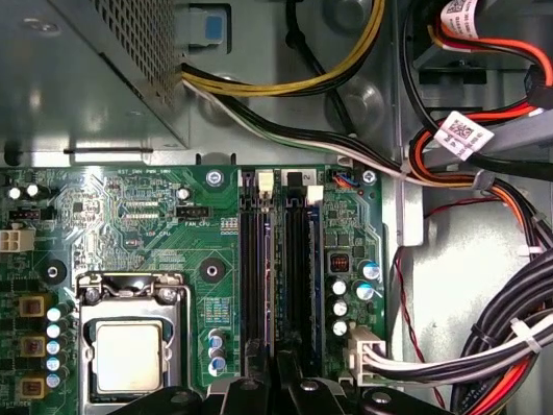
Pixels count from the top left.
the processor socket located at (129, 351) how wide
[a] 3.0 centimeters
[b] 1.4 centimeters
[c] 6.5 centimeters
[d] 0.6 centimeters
a
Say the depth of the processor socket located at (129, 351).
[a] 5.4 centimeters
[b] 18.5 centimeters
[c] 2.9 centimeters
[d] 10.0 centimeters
b
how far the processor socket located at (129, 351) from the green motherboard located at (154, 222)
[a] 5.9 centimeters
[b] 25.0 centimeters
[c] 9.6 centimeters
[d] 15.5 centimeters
a
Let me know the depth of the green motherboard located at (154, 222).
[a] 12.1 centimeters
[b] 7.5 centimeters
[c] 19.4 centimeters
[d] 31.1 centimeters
c
